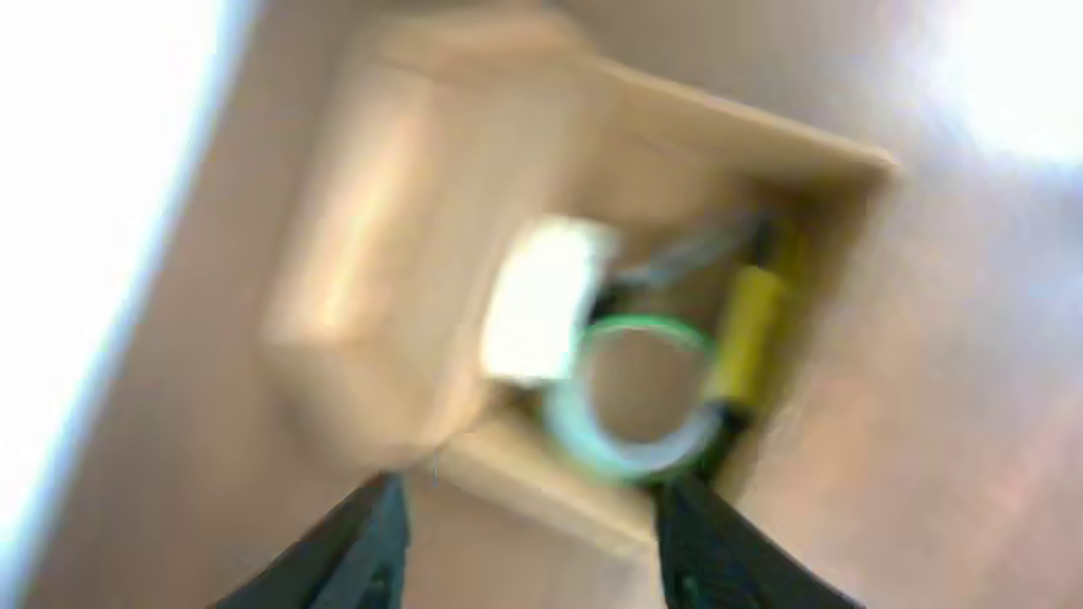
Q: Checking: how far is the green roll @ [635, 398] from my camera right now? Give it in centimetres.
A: About 34.6 centimetres from the camera.
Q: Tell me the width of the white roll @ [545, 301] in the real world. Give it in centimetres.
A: Close to 5.2 centimetres.
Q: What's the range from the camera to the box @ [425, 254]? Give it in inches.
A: That's 15.0 inches.
